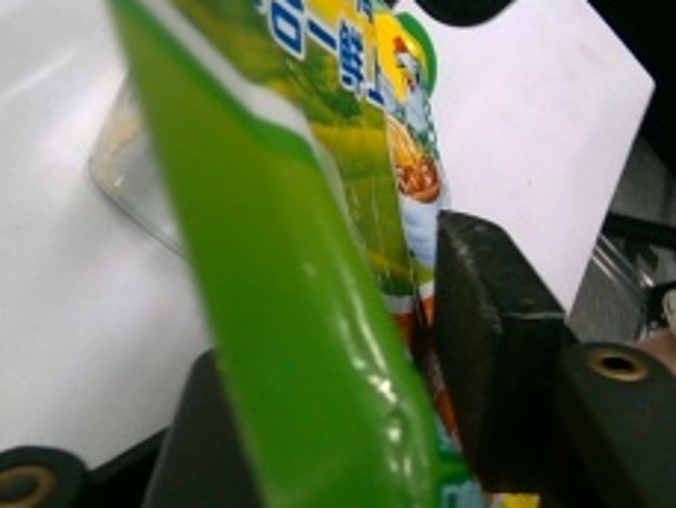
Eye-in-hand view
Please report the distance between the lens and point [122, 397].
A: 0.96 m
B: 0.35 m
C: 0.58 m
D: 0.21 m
D: 0.21 m
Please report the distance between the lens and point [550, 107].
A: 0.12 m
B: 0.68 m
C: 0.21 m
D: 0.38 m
D: 0.38 m
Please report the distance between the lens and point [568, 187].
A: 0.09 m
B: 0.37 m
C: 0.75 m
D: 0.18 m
B: 0.37 m
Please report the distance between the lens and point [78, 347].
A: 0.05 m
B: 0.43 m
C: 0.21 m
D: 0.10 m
C: 0.21 m
